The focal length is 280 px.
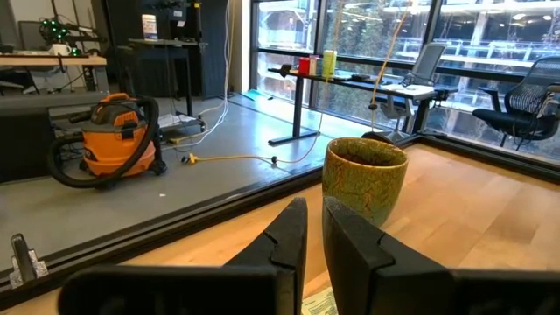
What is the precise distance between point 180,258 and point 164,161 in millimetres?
2577

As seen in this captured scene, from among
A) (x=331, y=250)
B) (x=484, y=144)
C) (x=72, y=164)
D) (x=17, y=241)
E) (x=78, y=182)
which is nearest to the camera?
(x=331, y=250)

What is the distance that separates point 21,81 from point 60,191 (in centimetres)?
208.2

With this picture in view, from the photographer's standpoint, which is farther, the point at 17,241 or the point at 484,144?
the point at 484,144

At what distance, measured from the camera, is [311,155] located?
3.11m

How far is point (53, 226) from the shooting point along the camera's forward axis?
1.71 metres

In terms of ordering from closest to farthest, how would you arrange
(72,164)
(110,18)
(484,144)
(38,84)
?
1. (484,144)
2. (72,164)
3. (110,18)
4. (38,84)

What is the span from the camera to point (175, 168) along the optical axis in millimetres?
2576

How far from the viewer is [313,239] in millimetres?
371

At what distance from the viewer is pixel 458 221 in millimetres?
429

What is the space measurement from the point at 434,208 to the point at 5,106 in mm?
2944

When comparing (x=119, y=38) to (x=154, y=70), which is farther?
(x=154, y=70)

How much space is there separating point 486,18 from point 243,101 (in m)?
3.65

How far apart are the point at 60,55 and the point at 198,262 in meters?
3.04

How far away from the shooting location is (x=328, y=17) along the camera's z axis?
3.99 m

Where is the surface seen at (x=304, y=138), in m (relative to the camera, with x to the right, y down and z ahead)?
(0.280, -0.273, 3.560)

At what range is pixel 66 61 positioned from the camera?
241.7 centimetres

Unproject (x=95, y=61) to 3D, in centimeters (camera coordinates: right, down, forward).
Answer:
(-168.4, -89.1, 252.7)

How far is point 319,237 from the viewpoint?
0.38 meters

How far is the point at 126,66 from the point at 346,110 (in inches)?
107.64

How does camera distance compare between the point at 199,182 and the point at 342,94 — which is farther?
the point at 342,94

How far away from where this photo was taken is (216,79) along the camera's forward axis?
4.77 m

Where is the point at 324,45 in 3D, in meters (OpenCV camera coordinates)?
(0.612, -1.687, 4.157)
